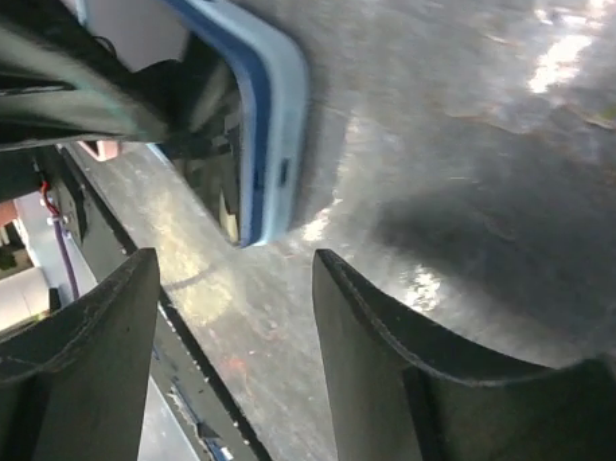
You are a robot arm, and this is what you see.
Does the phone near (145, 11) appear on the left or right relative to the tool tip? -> Pretty sure it's left.
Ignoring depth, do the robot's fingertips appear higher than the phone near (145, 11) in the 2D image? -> No.
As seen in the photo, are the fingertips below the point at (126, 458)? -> No.
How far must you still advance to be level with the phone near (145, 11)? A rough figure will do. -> Around 8 centimeters to go.
